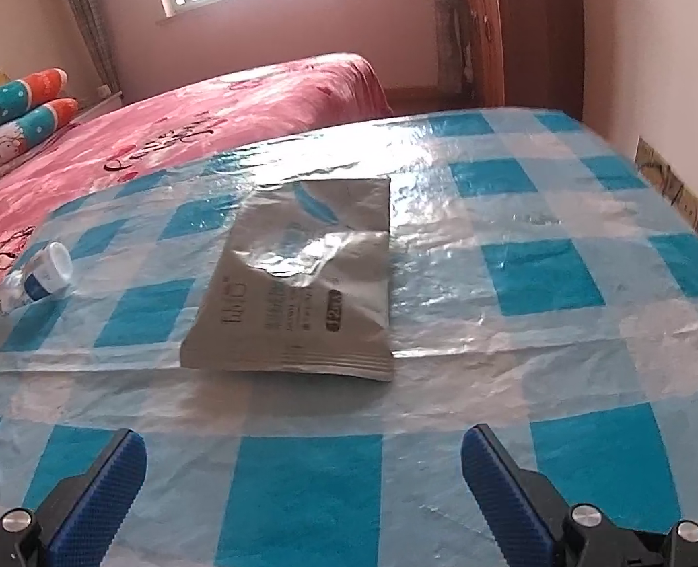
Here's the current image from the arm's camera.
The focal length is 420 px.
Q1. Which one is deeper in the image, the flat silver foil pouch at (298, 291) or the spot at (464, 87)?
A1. The spot at (464, 87).

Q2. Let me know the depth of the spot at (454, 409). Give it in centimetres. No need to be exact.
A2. 15 cm.

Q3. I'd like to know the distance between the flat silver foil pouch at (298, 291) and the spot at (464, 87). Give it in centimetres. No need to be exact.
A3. 243 cm.

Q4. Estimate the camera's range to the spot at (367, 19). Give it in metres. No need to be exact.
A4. 2.10 m.

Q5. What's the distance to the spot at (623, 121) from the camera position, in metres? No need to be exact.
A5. 0.94 m.

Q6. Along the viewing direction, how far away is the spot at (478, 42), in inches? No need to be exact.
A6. 65 in.

